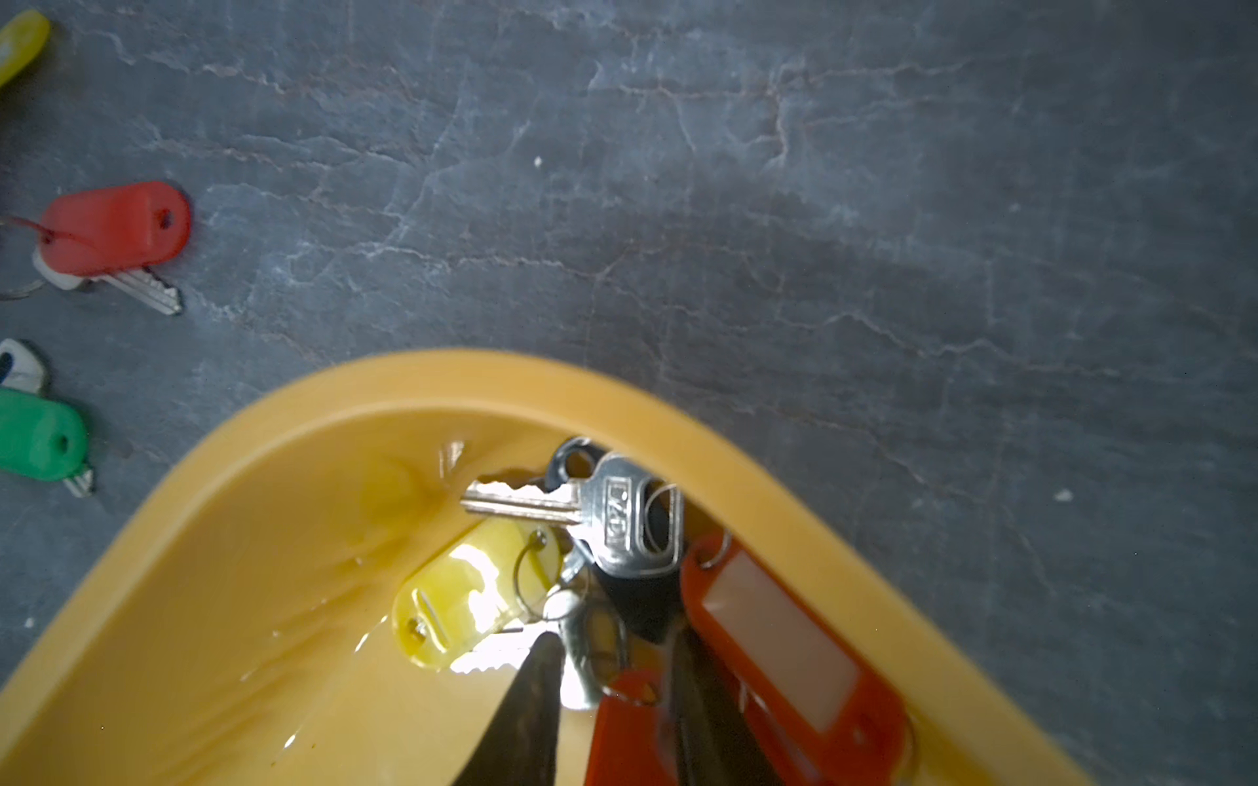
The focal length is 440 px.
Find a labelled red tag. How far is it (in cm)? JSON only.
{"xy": [124, 227], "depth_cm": 12.7}
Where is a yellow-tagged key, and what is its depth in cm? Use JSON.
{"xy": [456, 601], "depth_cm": 10.6}
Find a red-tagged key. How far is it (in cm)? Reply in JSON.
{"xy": [827, 711], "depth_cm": 8.5}
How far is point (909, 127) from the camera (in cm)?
9.8
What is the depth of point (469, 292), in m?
0.114
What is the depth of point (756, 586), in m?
0.091
